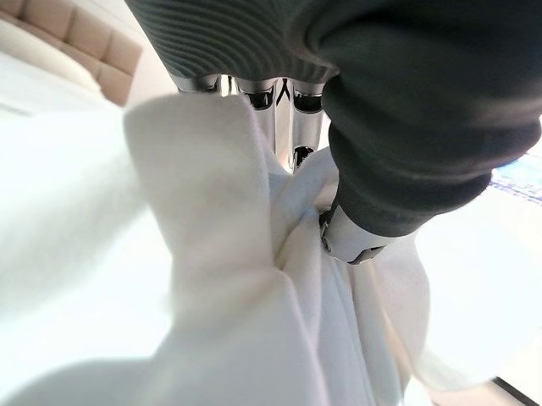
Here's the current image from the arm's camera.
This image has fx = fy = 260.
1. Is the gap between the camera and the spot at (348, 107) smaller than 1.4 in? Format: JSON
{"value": false}
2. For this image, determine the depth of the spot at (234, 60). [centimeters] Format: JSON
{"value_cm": 7.7}
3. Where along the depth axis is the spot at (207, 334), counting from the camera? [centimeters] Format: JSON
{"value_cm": 9.9}
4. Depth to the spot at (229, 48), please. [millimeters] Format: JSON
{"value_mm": 73}
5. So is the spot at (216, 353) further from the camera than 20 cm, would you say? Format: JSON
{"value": false}
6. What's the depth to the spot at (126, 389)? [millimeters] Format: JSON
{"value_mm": 104}
